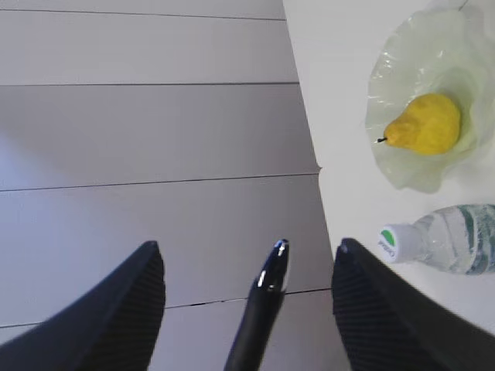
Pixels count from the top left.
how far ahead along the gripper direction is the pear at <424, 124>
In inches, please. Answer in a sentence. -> The remaining forward travel before the fingers are even with the pear at <424, 124> is 13.1 in.
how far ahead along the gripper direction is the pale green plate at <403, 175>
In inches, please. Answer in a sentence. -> The remaining forward travel before the fingers are even with the pale green plate at <403, 175> is 14.2 in.
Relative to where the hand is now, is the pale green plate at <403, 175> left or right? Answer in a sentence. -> With the gripper as reference, the pale green plate at <403, 175> sits to the right.
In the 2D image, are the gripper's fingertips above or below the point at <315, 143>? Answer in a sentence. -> In the 2D image, the gripper's fingertips are below the point at <315, 143>.
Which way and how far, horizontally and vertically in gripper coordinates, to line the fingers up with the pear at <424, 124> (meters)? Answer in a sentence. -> In the tool frame, pointing the fingers straight at the pear at <424, 124> calls for a shift of 0.219 m right and 0.065 m down.
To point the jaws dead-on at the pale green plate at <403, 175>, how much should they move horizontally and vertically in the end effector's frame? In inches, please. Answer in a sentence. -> The in-plane displacement from the gripper axis to the pale green plate at <403, 175> amounts to 8.6 in right and 5.7 in down.
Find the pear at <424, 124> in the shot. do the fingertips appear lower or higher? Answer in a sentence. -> The fingertips are lower in the shot.
